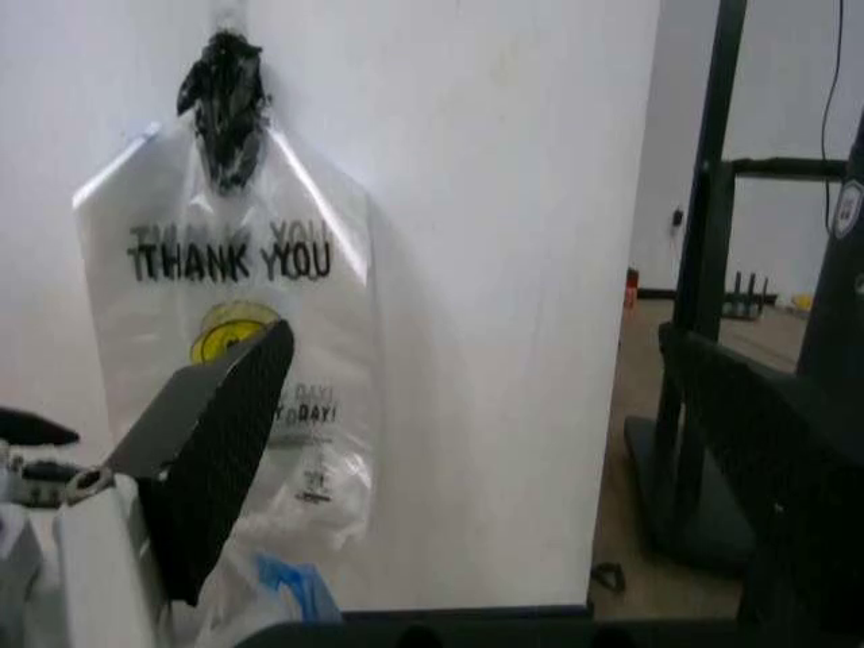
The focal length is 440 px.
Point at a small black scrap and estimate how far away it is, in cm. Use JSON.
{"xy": [223, 88], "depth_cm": 46.6}
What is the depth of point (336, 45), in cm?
50.5
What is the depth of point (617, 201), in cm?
57.2
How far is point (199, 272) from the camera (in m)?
0.506
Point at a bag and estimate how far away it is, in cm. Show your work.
Position in the image: (208, 243)
Edge pixels: (95, 321), (372, 274)
Apparent size = sqrt((372 - 95)^2 + (321 - 274)^2) = 281 px
True size: about 32.6 cm
Distance from the camera = focal length * true size / apparent size = 440 * 32.6 / 281 = 51.0 cm
